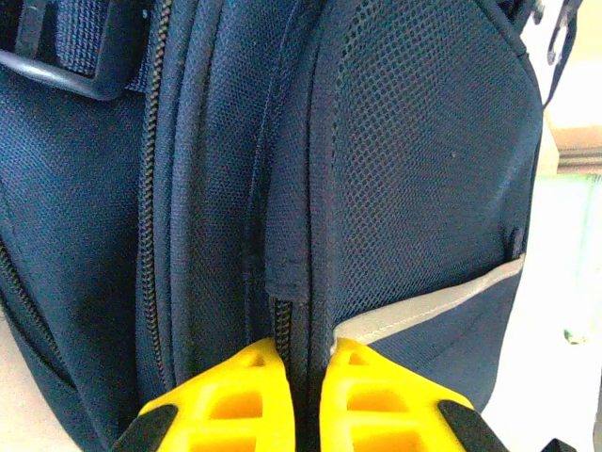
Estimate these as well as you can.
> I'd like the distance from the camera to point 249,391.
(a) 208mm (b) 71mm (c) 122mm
b
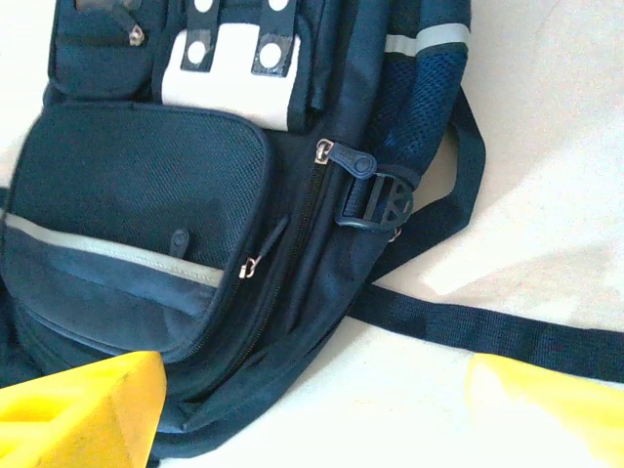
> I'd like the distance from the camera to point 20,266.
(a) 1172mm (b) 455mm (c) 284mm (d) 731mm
c
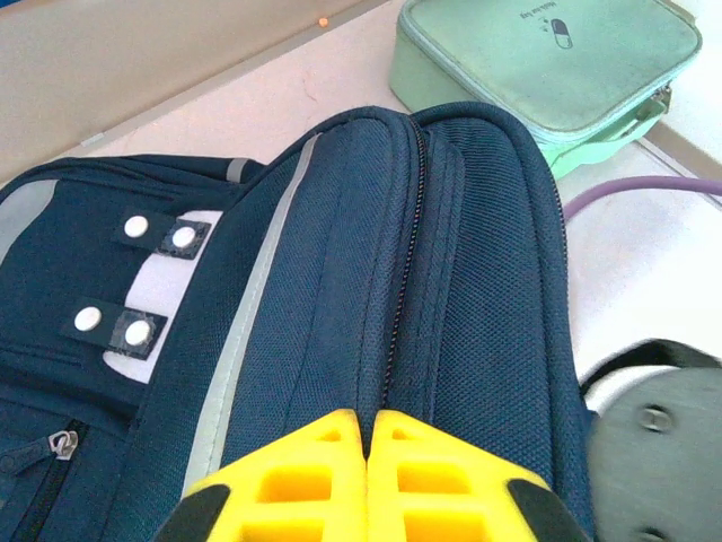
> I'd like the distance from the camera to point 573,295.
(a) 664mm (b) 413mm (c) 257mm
b
